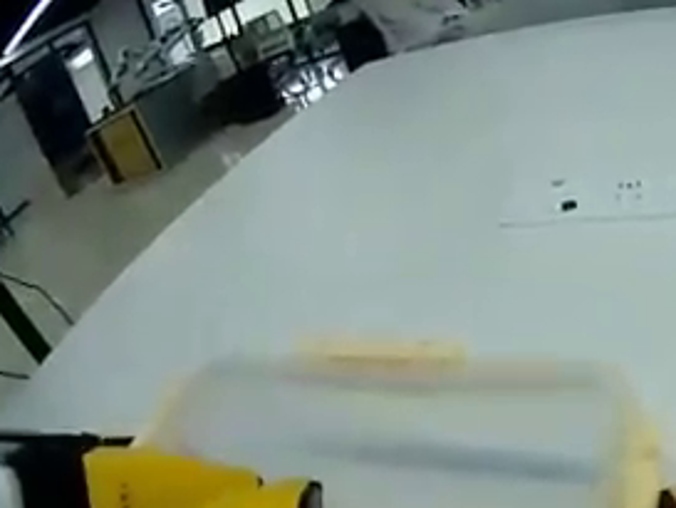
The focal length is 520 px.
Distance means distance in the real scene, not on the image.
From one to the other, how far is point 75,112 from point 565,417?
21.333ft

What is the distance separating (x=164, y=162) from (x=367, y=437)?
468.0 centimetres

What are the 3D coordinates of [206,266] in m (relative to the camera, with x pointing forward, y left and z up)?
(0.493, 0.128, -0.012)

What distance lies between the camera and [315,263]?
40.0cm

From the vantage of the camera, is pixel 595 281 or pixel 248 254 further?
pixel 248 254

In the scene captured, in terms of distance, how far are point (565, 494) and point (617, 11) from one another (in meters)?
0.828

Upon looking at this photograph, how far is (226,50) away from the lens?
15.701ft

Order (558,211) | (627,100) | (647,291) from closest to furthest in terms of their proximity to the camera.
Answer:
(647,291) → (558,211) → (627,100)

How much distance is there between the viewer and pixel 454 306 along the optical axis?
288 mm

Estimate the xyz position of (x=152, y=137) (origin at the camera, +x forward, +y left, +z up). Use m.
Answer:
(4.439, 1.722, 1.003)

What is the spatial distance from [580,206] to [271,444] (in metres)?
0.238

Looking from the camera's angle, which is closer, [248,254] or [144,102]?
[248,254]

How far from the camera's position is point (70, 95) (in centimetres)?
547.0

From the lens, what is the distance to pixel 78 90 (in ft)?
18.103

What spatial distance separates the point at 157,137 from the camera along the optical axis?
4.483 metres

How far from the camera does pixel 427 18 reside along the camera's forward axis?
6.619 ft

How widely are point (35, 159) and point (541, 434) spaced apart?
21.285ft

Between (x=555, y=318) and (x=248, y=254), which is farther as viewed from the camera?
(x=248, y=254)

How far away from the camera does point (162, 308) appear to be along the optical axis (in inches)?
18.23

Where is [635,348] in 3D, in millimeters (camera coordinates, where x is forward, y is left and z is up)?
(204, -131, -44)

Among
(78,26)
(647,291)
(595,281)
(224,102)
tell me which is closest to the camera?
(647,291)

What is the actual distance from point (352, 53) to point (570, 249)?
4.013 metres

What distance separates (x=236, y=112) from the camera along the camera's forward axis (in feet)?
15.510
